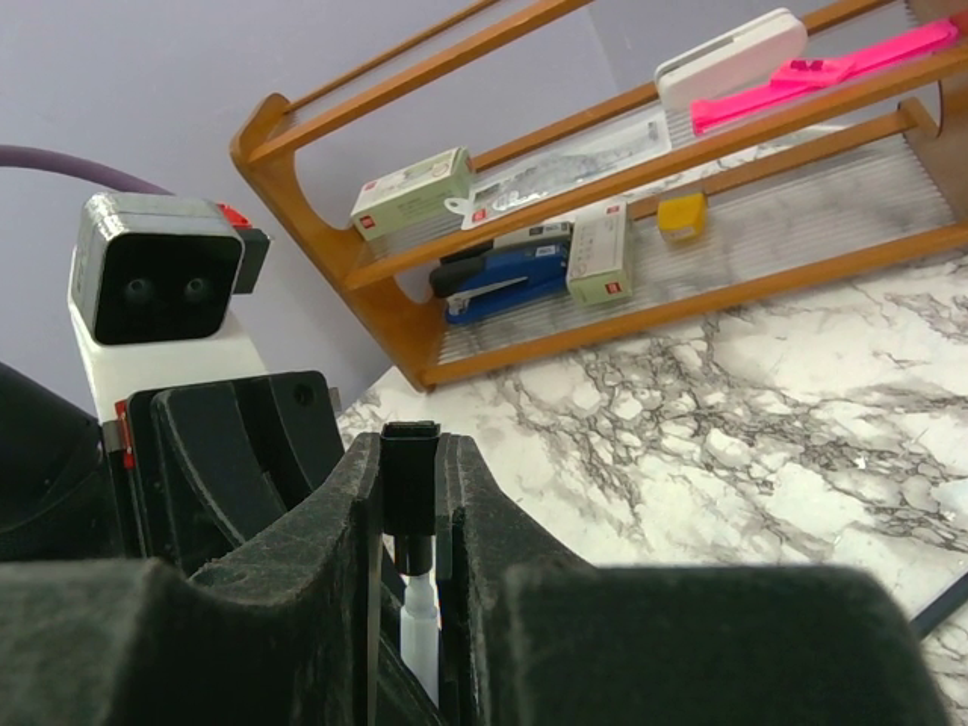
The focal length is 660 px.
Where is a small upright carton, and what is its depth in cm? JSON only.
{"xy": [598, 253], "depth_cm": 62.0}
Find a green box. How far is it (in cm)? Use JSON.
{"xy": [413, 192], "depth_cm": 58.5}
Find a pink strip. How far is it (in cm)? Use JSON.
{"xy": [844, 71], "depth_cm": 42.1}
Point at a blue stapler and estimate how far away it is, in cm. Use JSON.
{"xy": [508, 280], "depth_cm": 68.1}
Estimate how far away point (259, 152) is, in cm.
50.8
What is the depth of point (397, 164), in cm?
72.4
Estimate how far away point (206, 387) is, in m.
0.189
